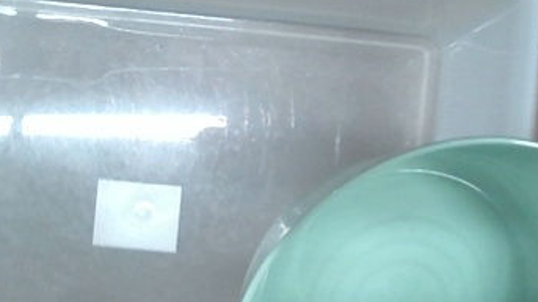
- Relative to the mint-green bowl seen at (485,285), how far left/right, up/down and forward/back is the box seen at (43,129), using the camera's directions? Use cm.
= 19.3 to the left, then 5.6 up, then 11.7 forward
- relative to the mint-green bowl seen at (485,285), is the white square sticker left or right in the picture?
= left
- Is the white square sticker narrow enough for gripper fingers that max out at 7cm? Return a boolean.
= true
